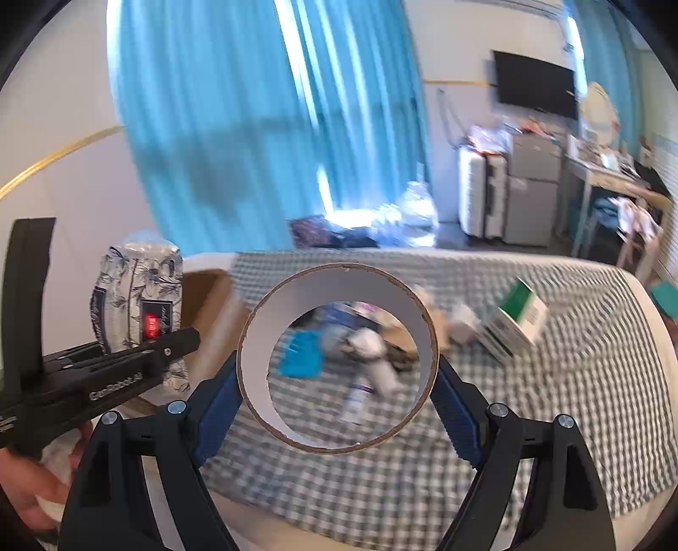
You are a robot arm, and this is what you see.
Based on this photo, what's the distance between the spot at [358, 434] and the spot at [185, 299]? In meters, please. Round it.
It's about 0.43m.
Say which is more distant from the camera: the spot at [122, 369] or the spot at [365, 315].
The spot at [365, 315] is the farther one.
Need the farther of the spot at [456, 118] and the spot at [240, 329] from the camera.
The spot at [456, 118] is the farther one.
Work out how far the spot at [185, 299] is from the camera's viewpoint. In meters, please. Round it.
0.48m or so.
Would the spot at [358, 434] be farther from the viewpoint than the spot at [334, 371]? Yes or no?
no
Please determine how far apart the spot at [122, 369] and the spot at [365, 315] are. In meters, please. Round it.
Roughly 0.40m.
